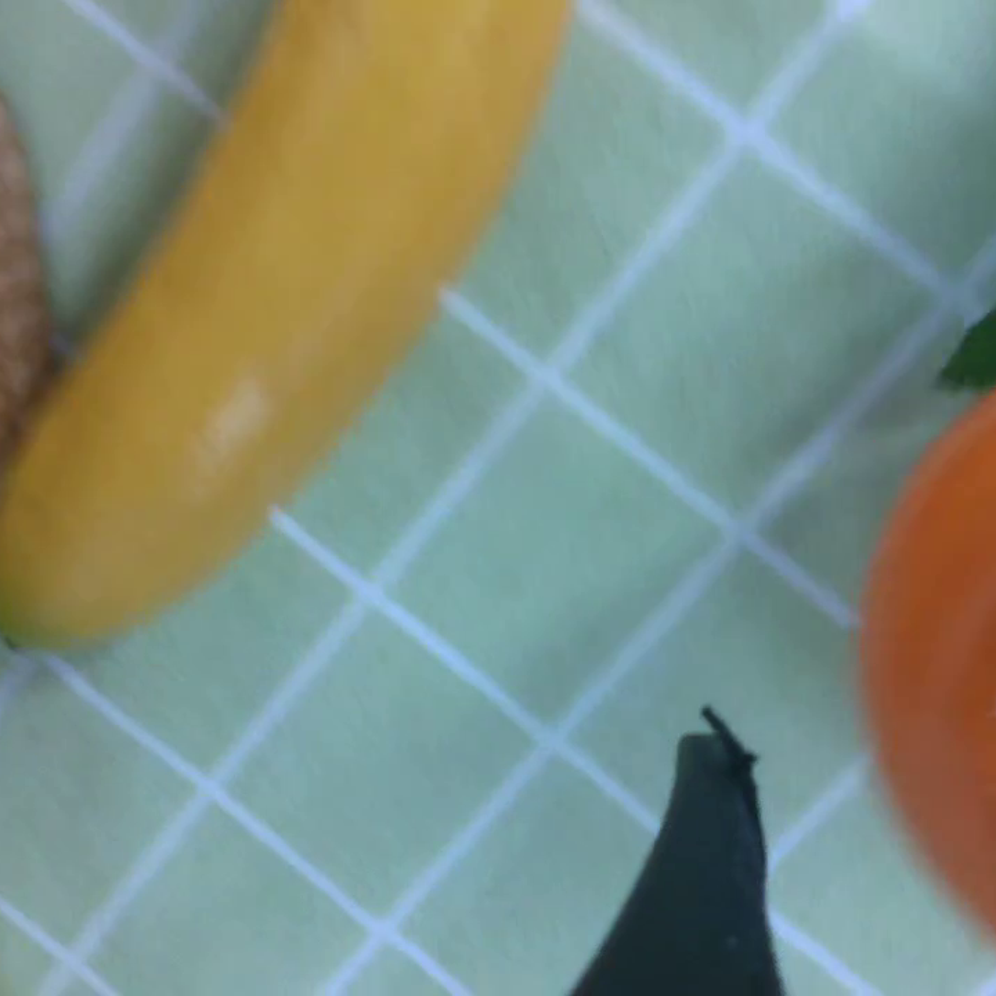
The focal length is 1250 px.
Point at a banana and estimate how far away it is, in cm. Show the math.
Location: (277, 303)
Opposite edges: (155, 242), (383, 375)
Size in pixels = sqrt((383 - 155)^2 + (375 - 242)^2) = 264 px
Physical size: about 3.4 cm
Distance = focal length * physical size / size in pixels = 1250 * 3.4 / 264 = 16.1 cm
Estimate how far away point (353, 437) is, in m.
0.20
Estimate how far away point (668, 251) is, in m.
0.18
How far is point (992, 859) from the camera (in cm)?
13.0
